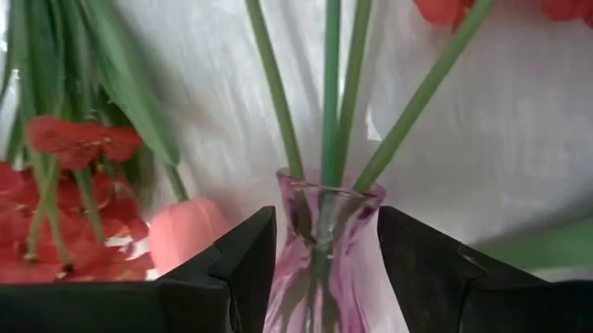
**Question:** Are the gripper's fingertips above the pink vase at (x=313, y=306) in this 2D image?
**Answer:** yes

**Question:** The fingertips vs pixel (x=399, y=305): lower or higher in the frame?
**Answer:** higher

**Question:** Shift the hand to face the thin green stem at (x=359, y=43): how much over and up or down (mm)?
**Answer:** 11 right, 61 up

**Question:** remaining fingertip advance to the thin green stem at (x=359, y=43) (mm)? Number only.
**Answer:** 18

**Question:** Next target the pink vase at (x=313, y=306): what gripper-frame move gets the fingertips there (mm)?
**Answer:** 5 left, 35 down, 5 back

